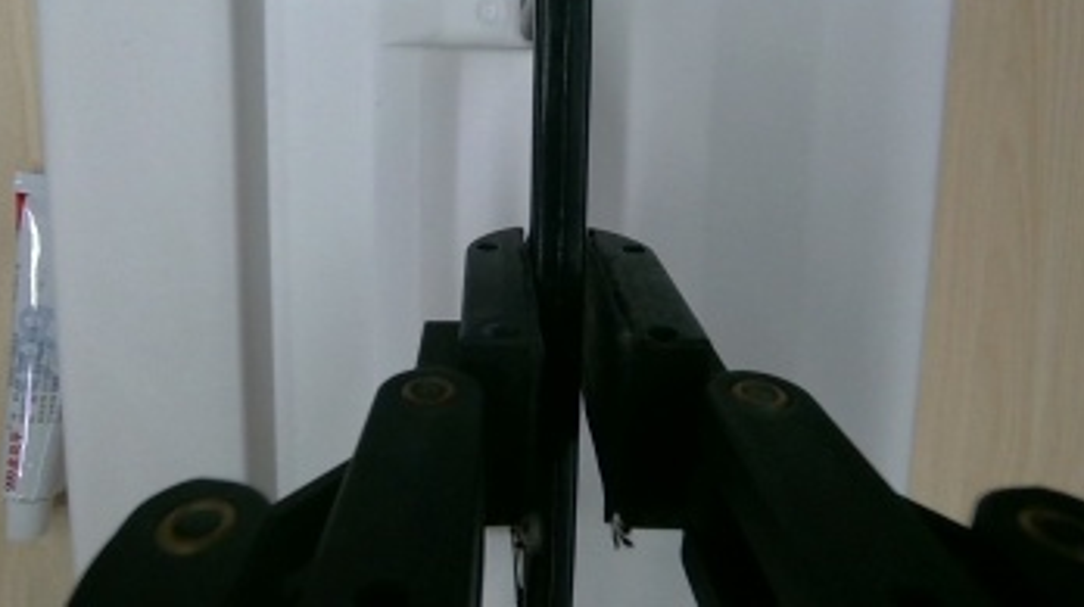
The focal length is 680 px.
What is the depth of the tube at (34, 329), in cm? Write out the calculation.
Actual size ≈ 14.0 cm
Edges: (34, 175), (34, 536)
Size in pixels = 536 - 175 = 361 px
Distance from the camera = focal length × actual size / size in pixels = 680 × 14.0 / 361 = 26.4 cm
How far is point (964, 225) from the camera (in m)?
0.307
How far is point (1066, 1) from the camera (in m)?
0.299
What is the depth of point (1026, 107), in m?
0.303
